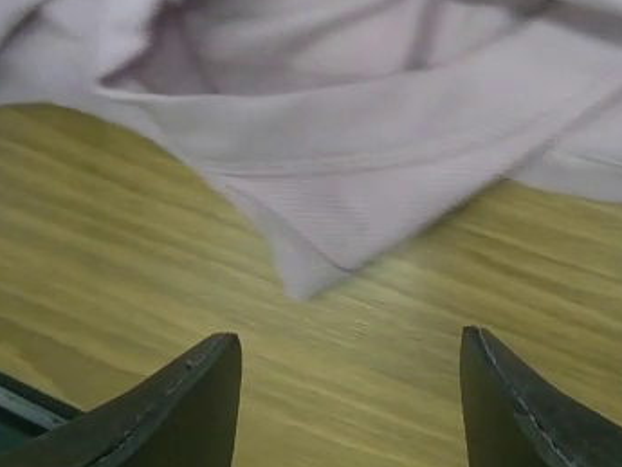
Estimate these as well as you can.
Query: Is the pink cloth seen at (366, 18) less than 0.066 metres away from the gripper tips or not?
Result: no
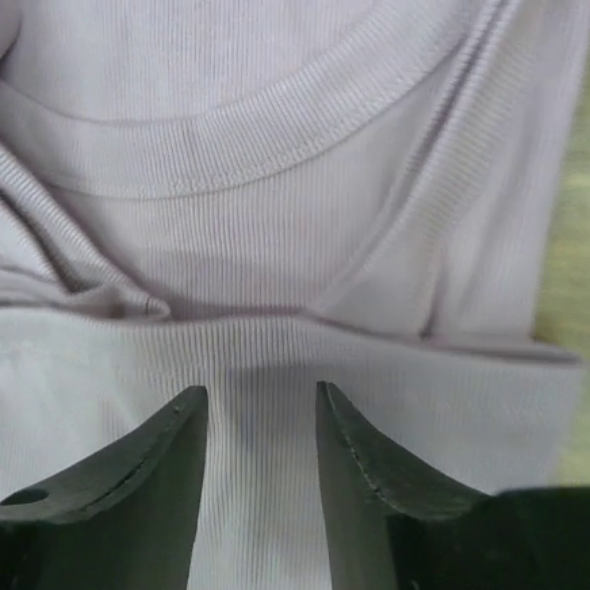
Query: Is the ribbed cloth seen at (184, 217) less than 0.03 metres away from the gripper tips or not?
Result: no
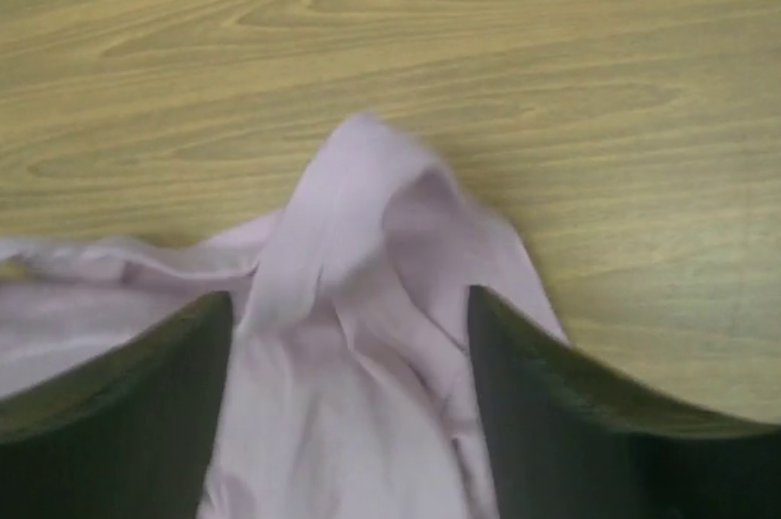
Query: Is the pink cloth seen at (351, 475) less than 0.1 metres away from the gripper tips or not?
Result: no
